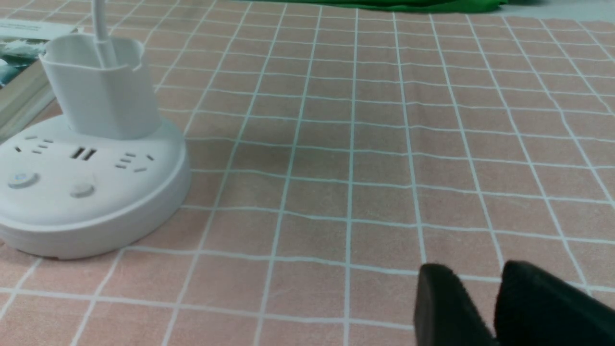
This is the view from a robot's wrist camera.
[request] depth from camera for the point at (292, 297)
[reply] 261 millimeters
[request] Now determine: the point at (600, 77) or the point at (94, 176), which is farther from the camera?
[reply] the point at (600, 77)
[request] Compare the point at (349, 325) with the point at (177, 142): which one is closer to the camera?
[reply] the point at (349, 325)
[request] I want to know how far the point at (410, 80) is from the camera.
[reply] 470 millimeters
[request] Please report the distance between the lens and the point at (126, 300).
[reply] 255 millimeters
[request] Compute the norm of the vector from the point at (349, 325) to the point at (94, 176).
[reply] 189 millimeters
